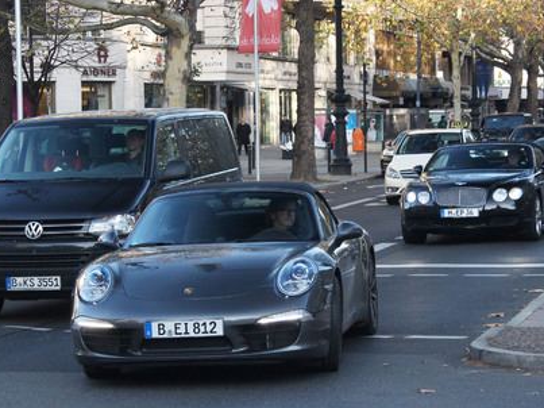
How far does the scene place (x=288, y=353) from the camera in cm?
831

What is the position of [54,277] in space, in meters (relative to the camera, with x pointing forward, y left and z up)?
(11.95, 2.01, -0.68)

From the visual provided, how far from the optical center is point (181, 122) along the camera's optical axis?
14.3 metres

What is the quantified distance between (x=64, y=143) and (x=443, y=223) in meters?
7.01

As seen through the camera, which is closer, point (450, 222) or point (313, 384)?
point (313, 384)

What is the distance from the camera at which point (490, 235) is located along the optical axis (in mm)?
20366

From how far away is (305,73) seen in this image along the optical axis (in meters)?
38.3

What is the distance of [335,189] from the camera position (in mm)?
36058

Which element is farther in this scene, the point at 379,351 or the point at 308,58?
the point at 308,58

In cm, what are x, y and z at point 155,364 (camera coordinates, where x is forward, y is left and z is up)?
(837, 75, -104)

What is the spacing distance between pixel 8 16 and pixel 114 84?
24234 millimetres

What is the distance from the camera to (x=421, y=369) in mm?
9115

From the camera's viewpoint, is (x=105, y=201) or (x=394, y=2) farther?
(x=394, y=2)

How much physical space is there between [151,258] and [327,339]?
1386 millimetres

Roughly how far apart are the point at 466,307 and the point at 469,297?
0.71 m

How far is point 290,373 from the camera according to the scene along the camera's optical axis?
8.94 m

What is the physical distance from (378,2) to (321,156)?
766 centimetres

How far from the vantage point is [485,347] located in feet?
30.7

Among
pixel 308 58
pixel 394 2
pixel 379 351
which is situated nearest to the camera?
pixel 379 351

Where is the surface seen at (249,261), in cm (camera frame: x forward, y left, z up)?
(878, 16, -39)

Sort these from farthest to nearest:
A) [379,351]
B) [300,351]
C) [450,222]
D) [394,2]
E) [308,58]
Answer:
[394,2] > [308,58] > [450,222] > [379,351] > [300,351]

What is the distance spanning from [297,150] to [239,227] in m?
28.4

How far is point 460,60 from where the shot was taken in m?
66.2
